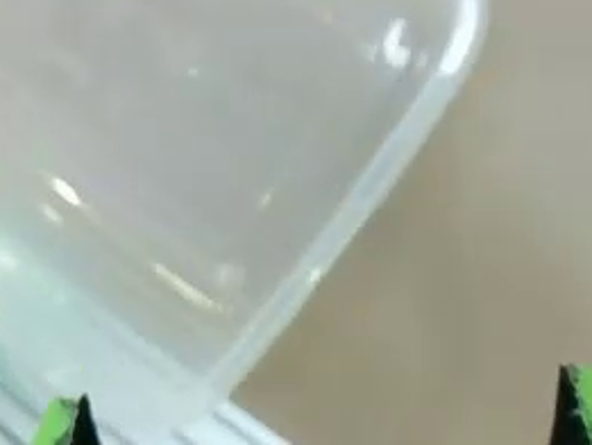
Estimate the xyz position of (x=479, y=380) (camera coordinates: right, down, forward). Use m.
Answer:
(0.077, 0.067, 0.338)

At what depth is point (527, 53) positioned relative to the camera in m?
0.323

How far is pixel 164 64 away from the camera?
14.39 inches

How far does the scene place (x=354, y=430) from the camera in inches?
13.97

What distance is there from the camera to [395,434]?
35.0cm

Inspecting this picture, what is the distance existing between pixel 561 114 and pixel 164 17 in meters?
0.180

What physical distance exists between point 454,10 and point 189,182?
0.453 feet

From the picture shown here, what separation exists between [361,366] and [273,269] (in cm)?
5.7

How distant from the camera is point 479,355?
33.8 centimetres

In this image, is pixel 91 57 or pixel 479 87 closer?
pixel 479 87

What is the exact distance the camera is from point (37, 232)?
390mm

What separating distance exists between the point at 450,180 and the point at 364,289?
0.059 meters

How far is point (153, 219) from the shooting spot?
0.372m

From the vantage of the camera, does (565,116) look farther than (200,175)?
No

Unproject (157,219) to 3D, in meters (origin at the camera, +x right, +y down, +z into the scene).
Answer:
(-0.063, -0.001, 0.371)

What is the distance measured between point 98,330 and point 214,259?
71 mm

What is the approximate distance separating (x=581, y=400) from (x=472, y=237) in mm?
210

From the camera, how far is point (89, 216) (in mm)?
381

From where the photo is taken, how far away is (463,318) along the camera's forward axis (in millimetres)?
338

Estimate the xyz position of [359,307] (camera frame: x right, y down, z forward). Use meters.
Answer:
(0.027, 0.036, 0.350)
